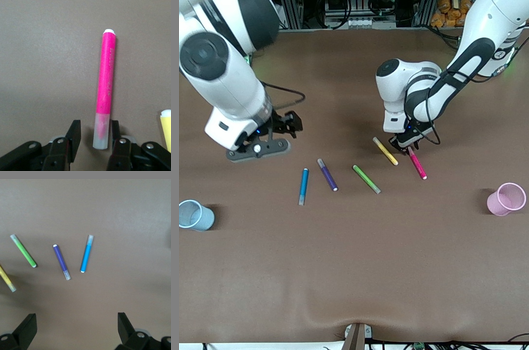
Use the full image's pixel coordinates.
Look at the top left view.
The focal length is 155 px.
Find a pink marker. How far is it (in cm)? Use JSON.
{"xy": [107, 83], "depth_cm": 16.7}
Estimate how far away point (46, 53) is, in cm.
20.0
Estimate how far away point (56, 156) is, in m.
0.09
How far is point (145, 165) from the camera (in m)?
0.10
